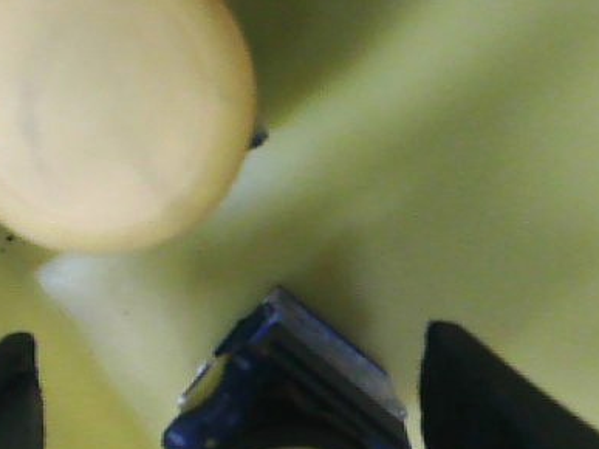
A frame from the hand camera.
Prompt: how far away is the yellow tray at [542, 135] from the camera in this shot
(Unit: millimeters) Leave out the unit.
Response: 165

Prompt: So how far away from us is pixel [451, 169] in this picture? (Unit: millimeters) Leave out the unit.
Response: 165

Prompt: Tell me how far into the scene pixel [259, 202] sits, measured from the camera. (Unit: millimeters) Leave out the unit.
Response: 165

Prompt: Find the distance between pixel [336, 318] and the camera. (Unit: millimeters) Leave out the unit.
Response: 171

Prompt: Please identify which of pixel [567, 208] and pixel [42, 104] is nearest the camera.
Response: pixel [42, 104]

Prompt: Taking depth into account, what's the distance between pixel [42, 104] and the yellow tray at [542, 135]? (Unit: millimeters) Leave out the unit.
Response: 113

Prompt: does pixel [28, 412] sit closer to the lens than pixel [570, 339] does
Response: Yep.

